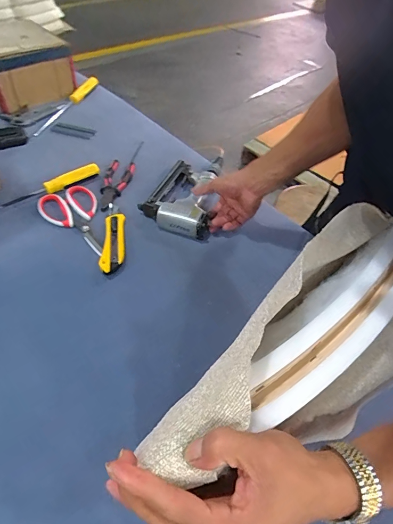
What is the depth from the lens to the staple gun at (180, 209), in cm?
70.2
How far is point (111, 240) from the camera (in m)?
0.598
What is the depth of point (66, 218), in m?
0.633
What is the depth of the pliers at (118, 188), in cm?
71.2
